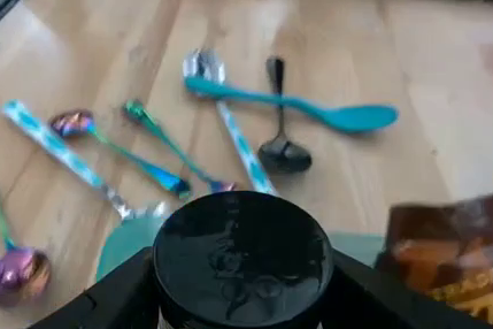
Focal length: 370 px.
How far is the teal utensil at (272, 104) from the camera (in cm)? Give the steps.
Actual span ≈ 16.7 cm
Edges: (193, 92), (393, 123)
Span in the image = √((393 - 193)² + (123 - 92)²) = 202 px
Distance from the camera = focal length × actual span / span in the image = 370 × 16.7 / 202 = 30.6 cm
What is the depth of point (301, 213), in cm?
9.7
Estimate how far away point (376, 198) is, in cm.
26.4
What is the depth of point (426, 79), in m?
0.36
